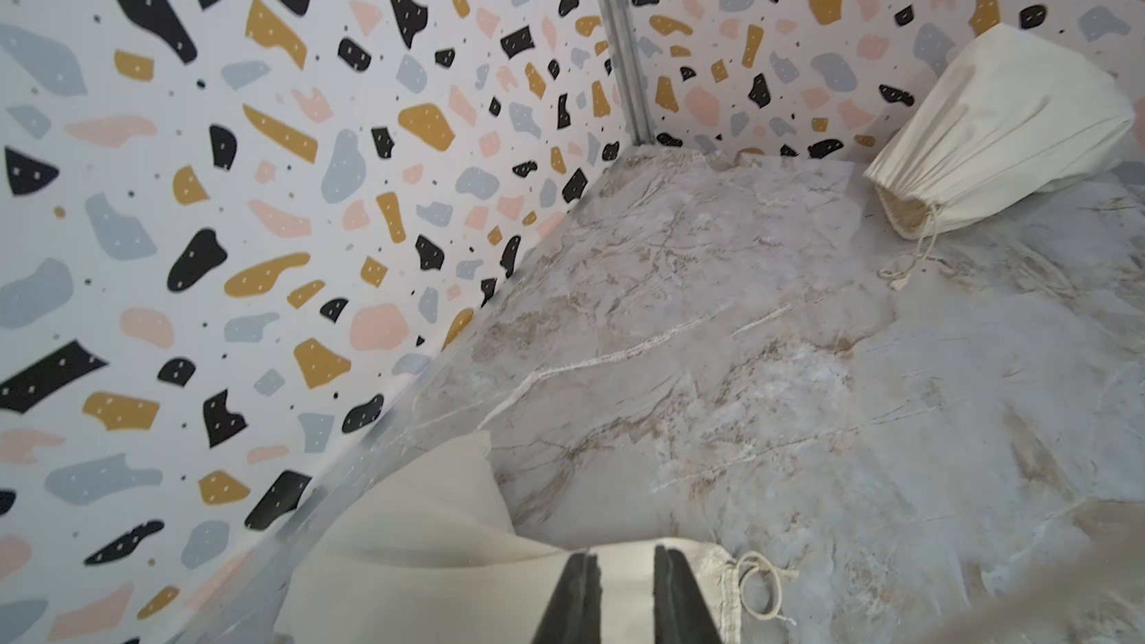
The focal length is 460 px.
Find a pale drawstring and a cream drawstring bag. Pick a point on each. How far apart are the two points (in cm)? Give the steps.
Pale drawstring: pixel (753, 564), depth ≈ 31.2 cm
Cream drawstring bag: pixel (1017, 124), depth ≈ 39.9 cm
Gap across the image ≈ 40.2 cm
Depth gap = 39.9 − 31.2 = 8.7 cm
Total distance = √(gap across the image² + depth gap²) = √(40.2² + 8.7²) = 41.1 cm
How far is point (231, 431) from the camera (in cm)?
38.6
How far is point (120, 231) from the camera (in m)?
0.313
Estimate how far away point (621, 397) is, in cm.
42.0
